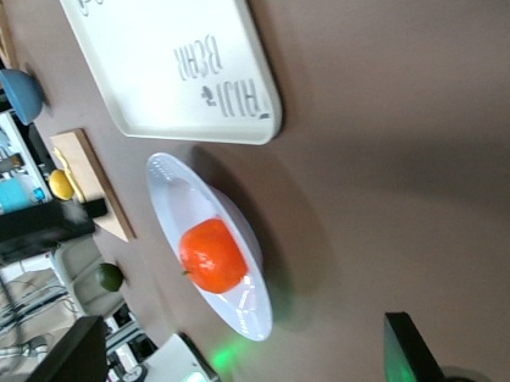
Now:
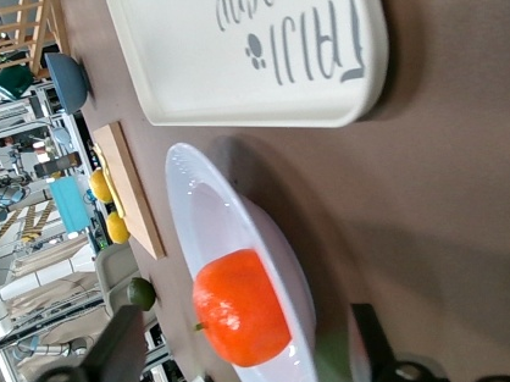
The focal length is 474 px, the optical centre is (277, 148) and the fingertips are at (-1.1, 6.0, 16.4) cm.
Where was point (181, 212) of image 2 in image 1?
[159, 200]
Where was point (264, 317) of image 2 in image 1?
[228, 259]
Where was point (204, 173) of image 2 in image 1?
[180, 173]
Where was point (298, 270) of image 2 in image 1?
[248, 228]
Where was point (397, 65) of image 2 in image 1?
[286, 115]
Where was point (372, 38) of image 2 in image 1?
[272, 102]
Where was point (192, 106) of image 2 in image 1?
[163, 126]
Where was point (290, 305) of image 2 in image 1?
[246, 248]
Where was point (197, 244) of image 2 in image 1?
[173, 221]
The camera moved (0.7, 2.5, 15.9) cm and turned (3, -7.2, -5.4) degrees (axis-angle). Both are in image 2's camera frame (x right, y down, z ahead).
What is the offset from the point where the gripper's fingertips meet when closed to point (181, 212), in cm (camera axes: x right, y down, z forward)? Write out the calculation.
In image 1: (159, 200)
Lens distortion: small
Without the rotation = (159, 200) rotated by (-3, 7.2, 5.4) degrees = (215, 215)
Shift in x = 215 - 181 = 34 px
Pixels from centre = 215 - 277 = -62 px
Depth = (focal length * move right - pixels from centre * move ahead) / shift = (474 * 0.7 - (-62) * 15.9) / 34 = (331.8 - (-985.8)) / 34 = 1317.6 / 34 = 38.8 cm
Right of the camera = (x - centre x) * depth / focal length = (181 - 277) * 38.8 / 474 = -7.9 cm
Down from the camera = (y - centre y) * depth / focal length = (212 - 148) * 38.8 / 474 = 5.2 cm
From the fingertips = (right, down, depth) - fingertips = (-7.9, 5.2, 38.8) - (-1.1, 6.0, 16.4) = (-6.8, -0.8, 22.4) cm
Would the fingertips close on that exact spot? no
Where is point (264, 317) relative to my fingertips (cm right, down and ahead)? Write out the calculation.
In image 1: (228, 259)
Lens distortion: small
Without the rotation = (228, 259) rotated by (-3, 7.2, 5.4) degrees = (276, 282)
Shift in y = 282 - 317 = -35 px
Pixels from centre = 282 - 148 = 134 px
Depth = (focal length * move down - pixels from centre * move ahead) / shift = (474 * 2.5 - 134 * 15.9) / (-35) = (1185 - 2130.6) / (-35) = -945.6 / (-35) = 27.0 cm
Right of the camera = (x - centre x) * depth / focal length = (264 - 277) * 27.0 / 474 = -0.7 cm
Down from the camera = (y - centre y) * depth / focal length = (317 - 148) * 27.0 / 474 = 9.6 cm
From the fingertips = (right, down, depth) - fingertips = (-0.7, 9.6, 27.0) - (-1.1, 6.0, 16.4) = (0.4, 3.6, 10.6) cm
Would the fingertips close on that exact spot? no
